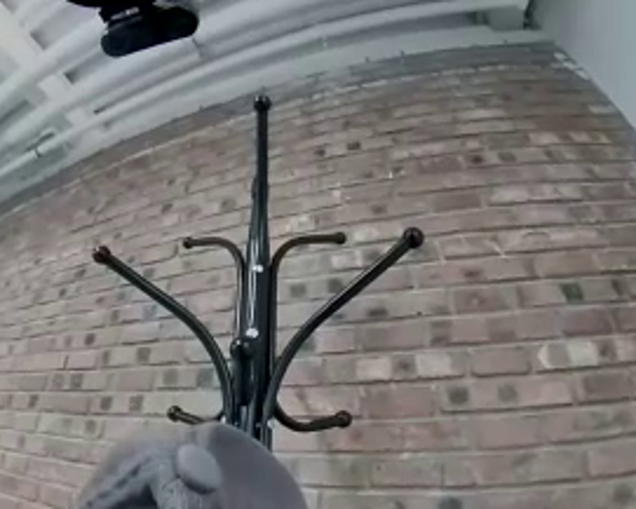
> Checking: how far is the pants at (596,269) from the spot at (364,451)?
not visible
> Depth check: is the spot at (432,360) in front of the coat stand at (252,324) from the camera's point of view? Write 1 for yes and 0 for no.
0
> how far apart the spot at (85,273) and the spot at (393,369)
87 cm
